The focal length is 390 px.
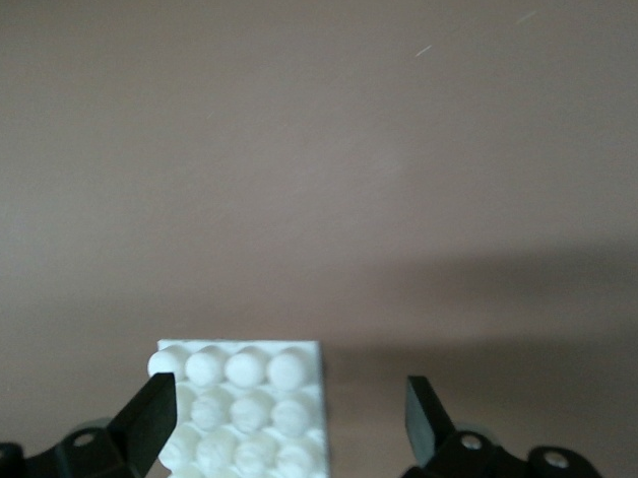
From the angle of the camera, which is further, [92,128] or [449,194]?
[92,128]

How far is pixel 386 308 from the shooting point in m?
0.267

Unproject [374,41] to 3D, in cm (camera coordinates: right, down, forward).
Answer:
(3.7, -13.1, 26.0)

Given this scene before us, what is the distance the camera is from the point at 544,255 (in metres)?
0.239

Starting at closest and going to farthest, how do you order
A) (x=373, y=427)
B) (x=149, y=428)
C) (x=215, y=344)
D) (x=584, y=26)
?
(x=149, y=428) < (x=584, y=26) < (x=373, y=427) < (x=215, y=344)

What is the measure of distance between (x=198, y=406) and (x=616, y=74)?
13.25 inches

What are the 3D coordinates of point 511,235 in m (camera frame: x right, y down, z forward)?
(0.120, -0.002, 0.243)

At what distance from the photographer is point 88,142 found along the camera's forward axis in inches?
12.90

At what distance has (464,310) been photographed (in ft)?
0.831

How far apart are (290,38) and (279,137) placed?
0.228 ft

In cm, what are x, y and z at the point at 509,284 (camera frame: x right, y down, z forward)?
(12.0, 2.9, 24.5)

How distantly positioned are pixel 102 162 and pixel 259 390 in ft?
0.736

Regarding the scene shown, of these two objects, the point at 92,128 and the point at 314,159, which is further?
the point at 92,128

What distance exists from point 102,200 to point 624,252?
0.375 m

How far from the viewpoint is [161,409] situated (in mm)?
135

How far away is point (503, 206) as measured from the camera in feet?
0.799

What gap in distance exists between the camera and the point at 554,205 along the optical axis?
236 mm

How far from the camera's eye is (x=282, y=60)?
0.278 m

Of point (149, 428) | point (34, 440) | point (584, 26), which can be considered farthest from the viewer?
point (34, 440)

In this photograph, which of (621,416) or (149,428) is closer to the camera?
(149,428)

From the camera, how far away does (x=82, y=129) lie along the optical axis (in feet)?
1.078

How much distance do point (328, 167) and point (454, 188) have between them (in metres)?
0.085

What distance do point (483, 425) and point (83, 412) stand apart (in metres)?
0.329
